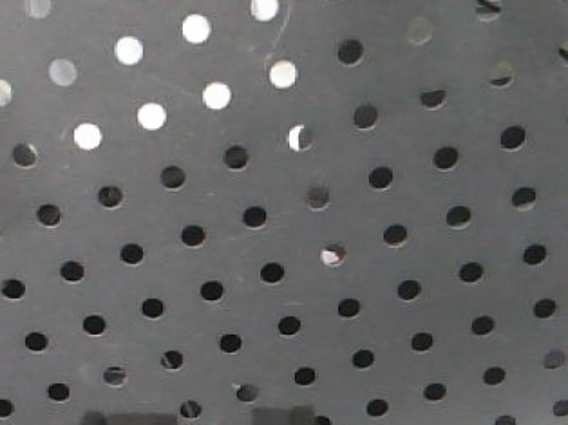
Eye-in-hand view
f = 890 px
pixel (x=351, y=406) depth estimate (cm)	24
sensor-to-pixel (x=509, y=391) distance (cm)	24
pixel (x=505, y=351) camera distance (cm)	24
pixel (x=189, y=406) camera depth (cm)	24
pixel (x=333, y=297) → pixel (x=71, y=87) length (cm)	8
pixel (x=333, y=297) depth estimate (cm)	22
estimated 3D distance, pixel (x=505, y=351) to pixel (x=333, y=141) (cm)	7
pixel (x=333, y=141) depth (cm)	21
